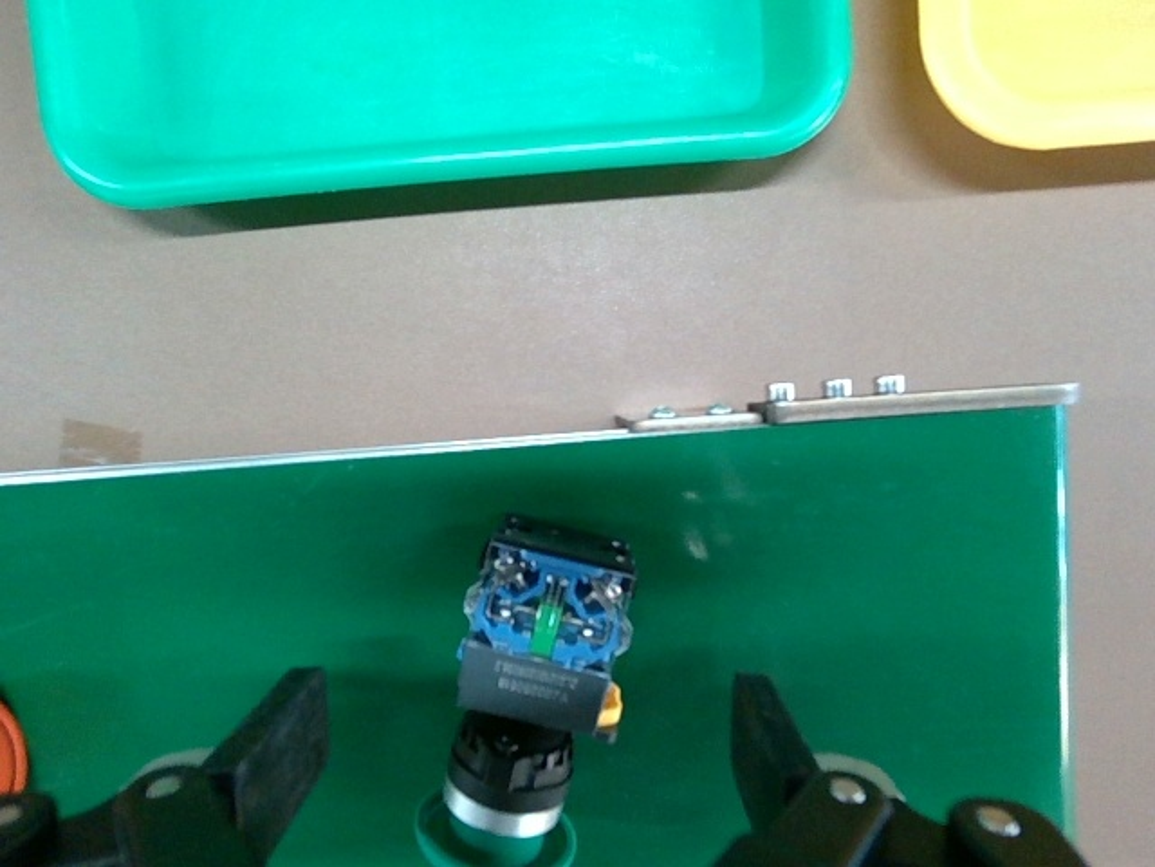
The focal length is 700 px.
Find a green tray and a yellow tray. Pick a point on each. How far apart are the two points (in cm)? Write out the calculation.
Green tray: pixel (190, 100), depth ≈ 24.0 cm
Yellow tray: pixel (1036, 73), depth ≈ 23.0 cm
Gap across the image ≈ 28.7 cm
Depth gap = 24.0 - 23.0 = 1.0 cm
Total distance = √(gap across the image² + depth gap²) = √(28.7² + 1.0²) = 28.7 cm
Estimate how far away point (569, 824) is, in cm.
17.8
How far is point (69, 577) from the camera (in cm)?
18.0
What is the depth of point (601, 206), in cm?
24.0
